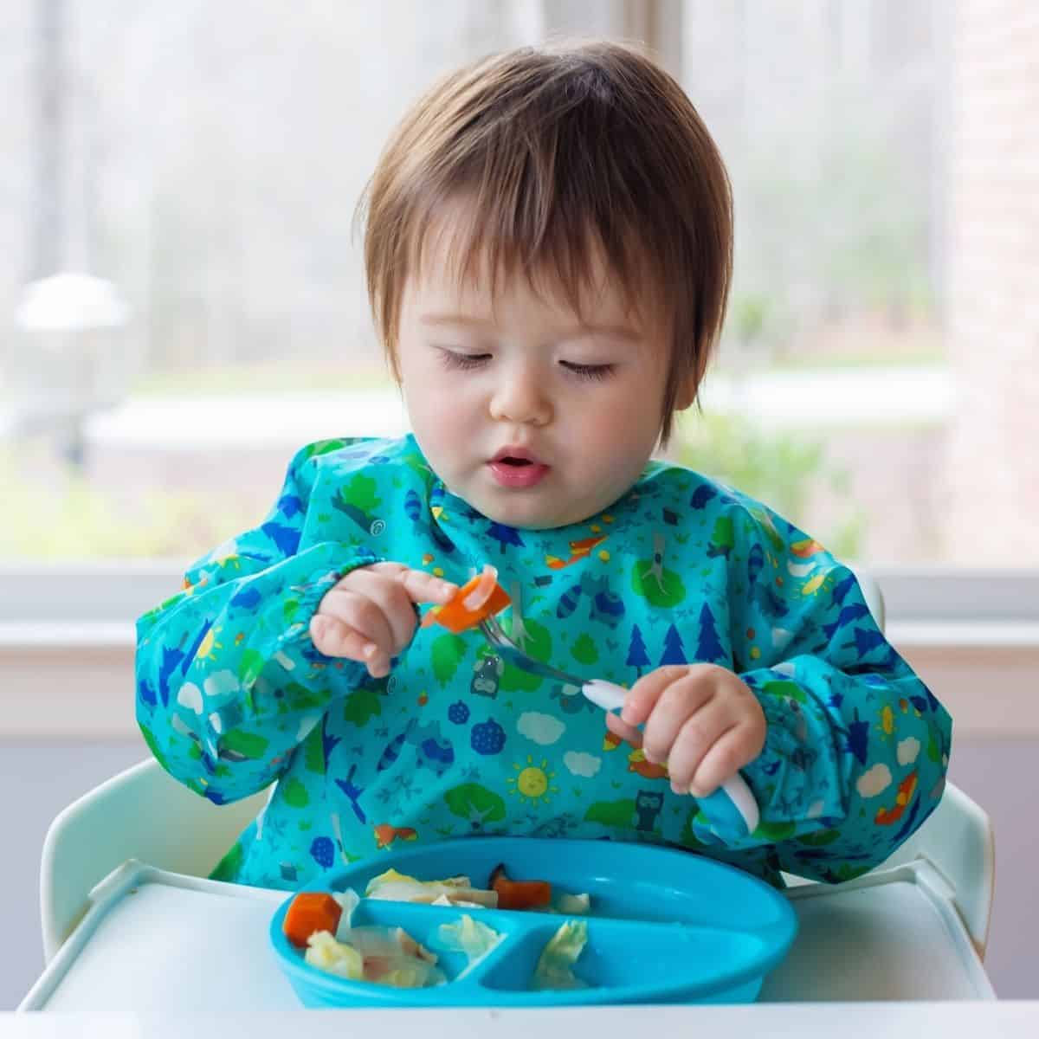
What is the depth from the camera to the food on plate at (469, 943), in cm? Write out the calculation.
Edge pixels: (440, 925), (481, 959)
Actual size across the view ≈ 2.7 cm
Size in pixels = √((481 − 440)² + (959 − 925)²) = 53 px
Focal length ≈ 1560 px
Depth = focal length × actual size ÷ size in pixels = 1560 × 2.7 ÷ 53 = 79.5 cm
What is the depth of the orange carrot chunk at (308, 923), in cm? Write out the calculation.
Edge pixels: (283, 921), (340, 920)
Actual size across the view ≈ 2.8 cm
Size in pixels = √((340 − 283)² + (921 − 920)²) = 57 px
Depth = focal length × actual size ÷ size in pixels = 1560 × 2.8 ÷ 57 = 76.6 cm
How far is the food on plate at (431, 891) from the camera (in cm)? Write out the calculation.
Edge pixels: (368, 882), (497, 897)
Actual size across the view ≈ 6.9 cm
Size in pixels = √((497 − 368)² + (897 − 882)²) = 130 px
Depth = focal length × actual size ÷ size in pixels = 1560 × 6.9 ÷ 130 = 82.8 cm
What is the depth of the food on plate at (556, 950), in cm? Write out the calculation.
Edge pixels: (565, 920), (565, 989)
Actual size across the view ≈ 3.4 cm
Size in pixels = 989 − 920 = 69 px
Depth = focal length × actual size ÷ size in pixels = 1560 × 3.4 ÷ 69 = 76.9 cm
